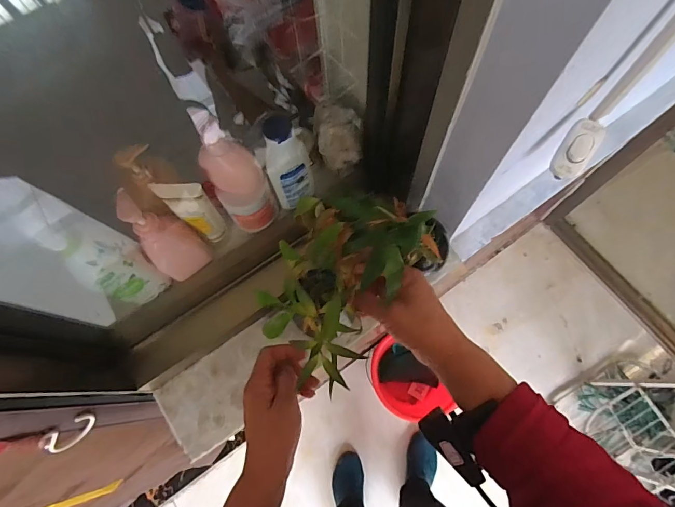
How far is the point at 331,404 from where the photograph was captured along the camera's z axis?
49.51 inches

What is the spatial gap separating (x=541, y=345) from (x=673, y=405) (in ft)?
1.306

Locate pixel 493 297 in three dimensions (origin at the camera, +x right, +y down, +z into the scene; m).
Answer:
(0.533, 0.150, 1.324)

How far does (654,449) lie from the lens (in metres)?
1.047

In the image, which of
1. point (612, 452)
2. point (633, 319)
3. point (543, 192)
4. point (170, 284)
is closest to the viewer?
point (170, 284)

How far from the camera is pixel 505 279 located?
52.62 inches

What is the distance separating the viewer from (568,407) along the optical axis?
1217 mm

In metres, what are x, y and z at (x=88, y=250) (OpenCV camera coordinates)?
(-0.259, -0.003, 0.404)

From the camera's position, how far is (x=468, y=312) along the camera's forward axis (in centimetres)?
130.6

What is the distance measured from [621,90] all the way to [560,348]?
1.152 metres

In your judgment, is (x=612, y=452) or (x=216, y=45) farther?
(x=216, y=45)

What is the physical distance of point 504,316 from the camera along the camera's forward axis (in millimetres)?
1312

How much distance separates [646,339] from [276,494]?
140.0 cm

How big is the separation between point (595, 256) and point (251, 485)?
1386 millimetres

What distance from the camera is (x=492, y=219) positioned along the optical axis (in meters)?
0.606

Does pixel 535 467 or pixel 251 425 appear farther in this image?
pixel 251 425

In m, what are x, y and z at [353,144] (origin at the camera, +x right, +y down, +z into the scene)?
(0.021, -0.145, 0.515)

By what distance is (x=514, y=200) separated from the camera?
614mm

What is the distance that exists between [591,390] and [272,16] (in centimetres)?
154.5

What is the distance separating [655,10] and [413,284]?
0.918ft

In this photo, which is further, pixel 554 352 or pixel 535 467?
pixel 554 352

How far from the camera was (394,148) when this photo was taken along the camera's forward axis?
0.470 m

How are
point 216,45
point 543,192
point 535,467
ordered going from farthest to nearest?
point 216,45
point 543,192
point 535,467
